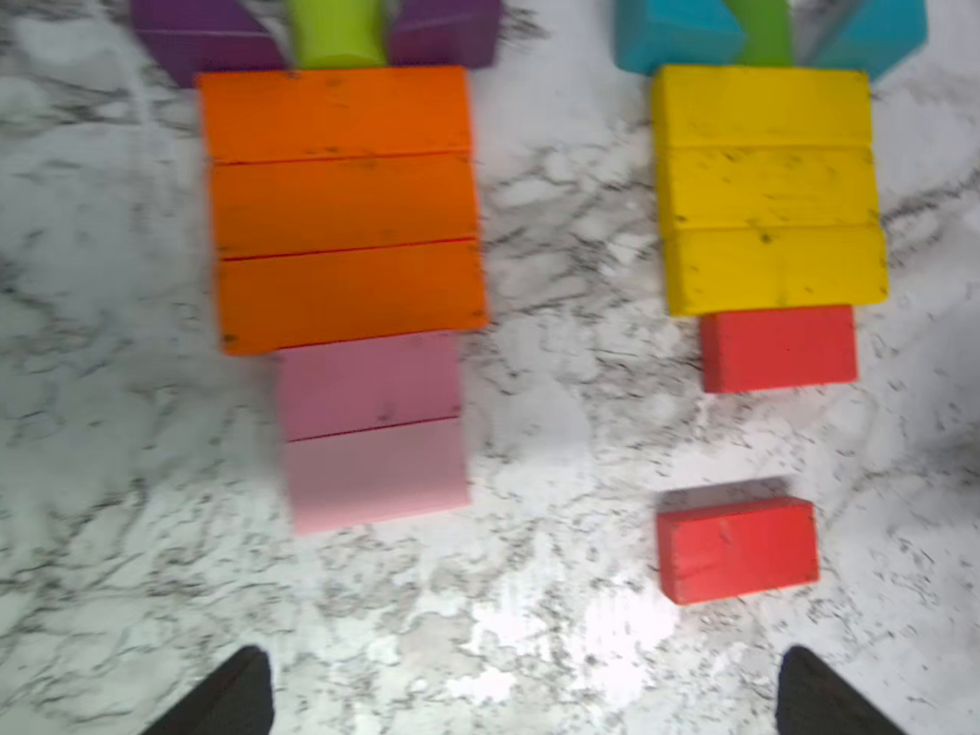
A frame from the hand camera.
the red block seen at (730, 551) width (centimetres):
3.2
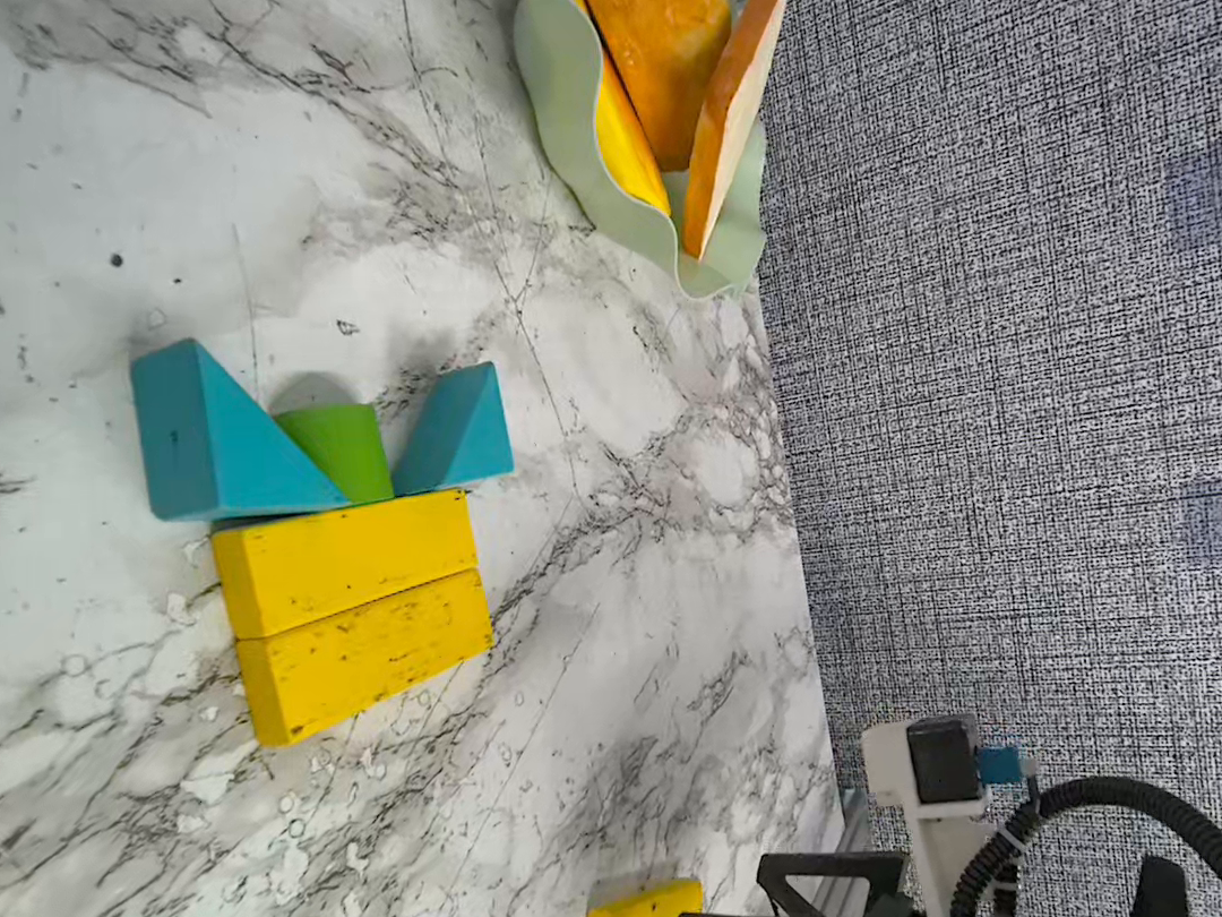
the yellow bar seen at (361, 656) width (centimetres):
2.9
